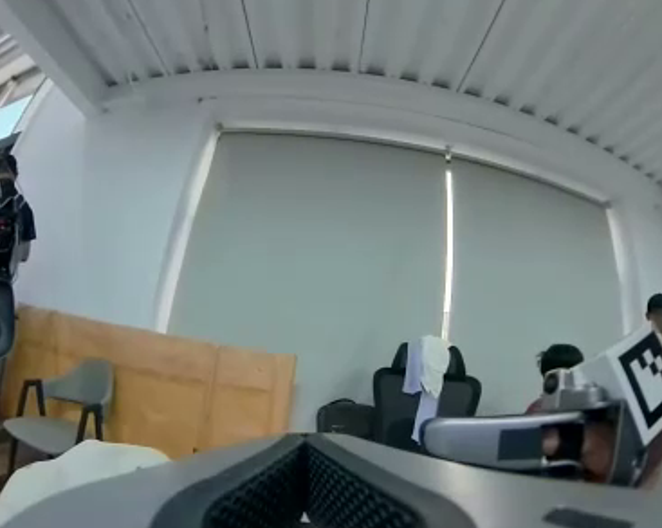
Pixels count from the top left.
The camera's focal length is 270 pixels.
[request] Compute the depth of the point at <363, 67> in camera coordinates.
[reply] Looks like 177 centimetres.
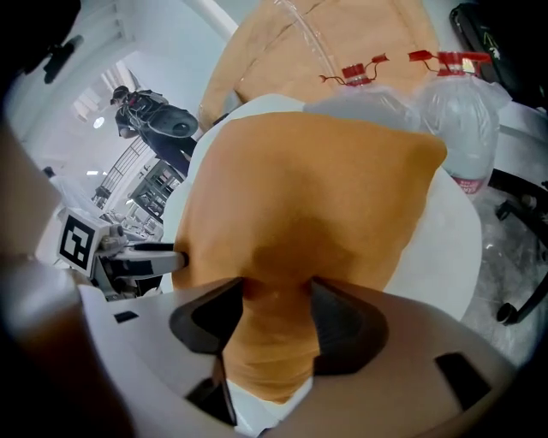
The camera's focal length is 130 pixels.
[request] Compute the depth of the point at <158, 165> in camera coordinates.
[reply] Looks like 158 centimetres.
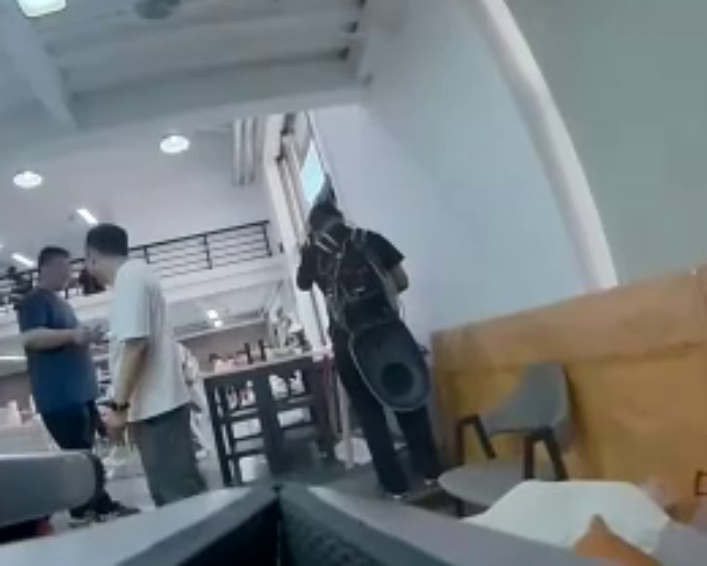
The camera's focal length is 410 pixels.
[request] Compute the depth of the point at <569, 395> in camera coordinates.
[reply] Looks like 154 centimetres.
